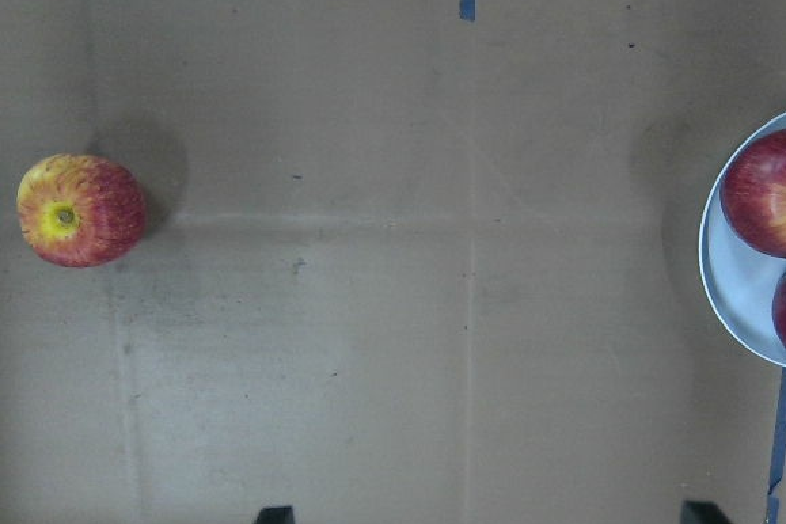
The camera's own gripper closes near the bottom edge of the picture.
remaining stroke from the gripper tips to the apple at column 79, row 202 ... 8.7 in
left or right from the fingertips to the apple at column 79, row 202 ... left
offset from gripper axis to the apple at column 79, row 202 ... 8.9 in to the left, 3.5 in up
